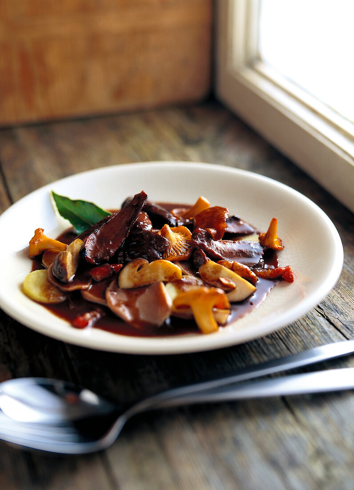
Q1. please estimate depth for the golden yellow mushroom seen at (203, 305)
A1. About 49 centimeters

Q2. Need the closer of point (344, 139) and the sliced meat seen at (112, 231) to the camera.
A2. The sliced meat seen at (112, 231)

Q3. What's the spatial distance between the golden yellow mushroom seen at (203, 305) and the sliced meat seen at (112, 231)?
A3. About 10 centimeters

